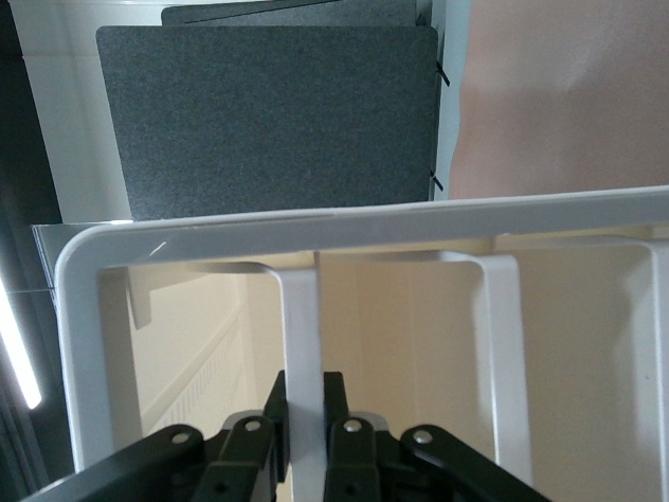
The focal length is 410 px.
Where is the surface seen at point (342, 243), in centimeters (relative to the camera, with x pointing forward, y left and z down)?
(12.8, -0.2, -0.2)

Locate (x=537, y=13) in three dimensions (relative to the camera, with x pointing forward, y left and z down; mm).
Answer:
(364, -181, -212)

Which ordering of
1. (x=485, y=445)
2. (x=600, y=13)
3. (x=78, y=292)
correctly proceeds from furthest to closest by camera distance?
1. (x=600, y=13)
2. (x=485, y=445)
3. (x=78, y=292)

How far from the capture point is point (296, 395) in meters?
0.130

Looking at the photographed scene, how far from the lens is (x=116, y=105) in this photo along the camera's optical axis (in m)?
2.318

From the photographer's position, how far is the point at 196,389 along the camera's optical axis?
0.729 feet

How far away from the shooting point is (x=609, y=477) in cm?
18.3

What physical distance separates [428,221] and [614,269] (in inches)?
3.42

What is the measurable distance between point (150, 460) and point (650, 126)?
1.037ft

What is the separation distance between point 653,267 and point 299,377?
0.135m

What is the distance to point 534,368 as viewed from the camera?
0.566 feet

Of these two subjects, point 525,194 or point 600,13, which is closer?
point 600,13

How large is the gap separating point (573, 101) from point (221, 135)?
7.861 feet

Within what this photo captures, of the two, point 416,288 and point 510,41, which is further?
point 510,41

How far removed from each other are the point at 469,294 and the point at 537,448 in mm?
93

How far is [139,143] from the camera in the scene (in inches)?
95.36

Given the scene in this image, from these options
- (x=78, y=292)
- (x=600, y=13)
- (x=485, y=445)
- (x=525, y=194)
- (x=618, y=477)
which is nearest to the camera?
(x=78, y=292)

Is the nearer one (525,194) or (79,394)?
(79,394)

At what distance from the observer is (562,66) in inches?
13.12

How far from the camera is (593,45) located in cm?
29.9

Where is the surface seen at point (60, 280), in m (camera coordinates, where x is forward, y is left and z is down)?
(0.119, 0.080, 0.009)

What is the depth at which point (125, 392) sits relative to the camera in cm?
13.2

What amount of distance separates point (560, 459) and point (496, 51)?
402mm
